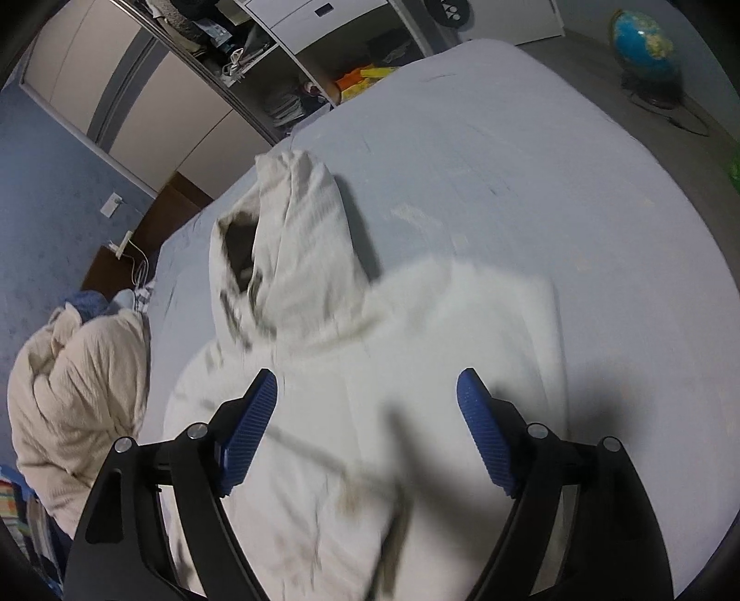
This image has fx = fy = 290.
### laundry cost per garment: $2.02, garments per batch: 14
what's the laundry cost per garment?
$2.02

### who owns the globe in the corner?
Can't tell who owns the globe from a photo.

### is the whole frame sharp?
No, parts are blurry, especially the lower middle.

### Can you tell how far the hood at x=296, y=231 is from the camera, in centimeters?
28.0

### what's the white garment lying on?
It's lying on a flat surface covered in light grey fabric.

